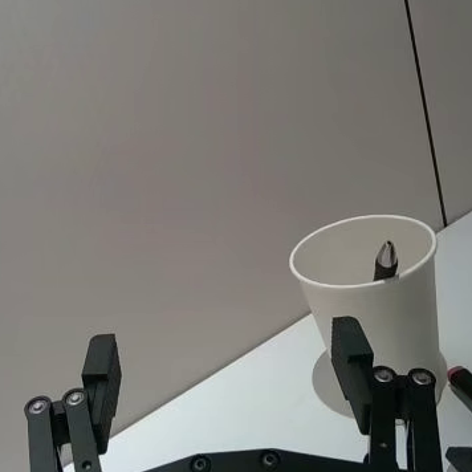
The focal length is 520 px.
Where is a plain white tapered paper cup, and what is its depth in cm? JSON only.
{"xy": [330, 263], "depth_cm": 36.3}
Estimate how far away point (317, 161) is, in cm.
45.9
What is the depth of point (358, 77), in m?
0.467
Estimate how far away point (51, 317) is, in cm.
37.2
